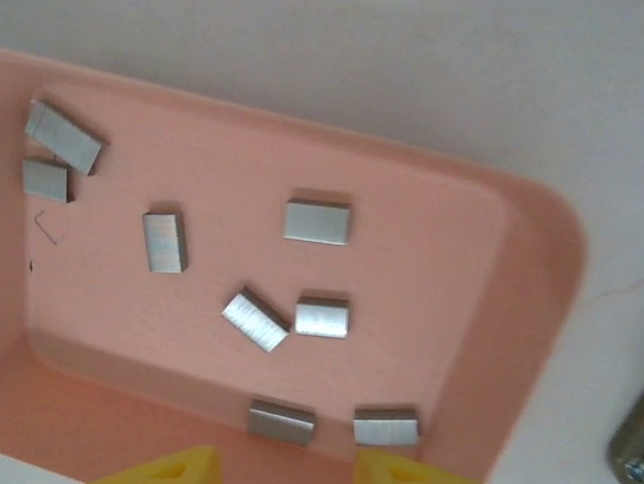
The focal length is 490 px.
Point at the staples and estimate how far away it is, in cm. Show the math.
Location: (255, 321)
Edge pixels: (231, 299), (281, 340)
Size in pixels = sqrt((281 - 231)^2 + (340 - 299)^2) = 65 px
True size: about 2.3 cm
Depth = focal length * true size / size in pixels = 490 * 2.3 / 65 = 17.3 cm
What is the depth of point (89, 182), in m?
0.170
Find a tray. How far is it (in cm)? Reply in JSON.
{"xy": [560, 259], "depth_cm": 11.8}
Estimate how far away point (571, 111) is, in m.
0.137
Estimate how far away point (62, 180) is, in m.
0.166
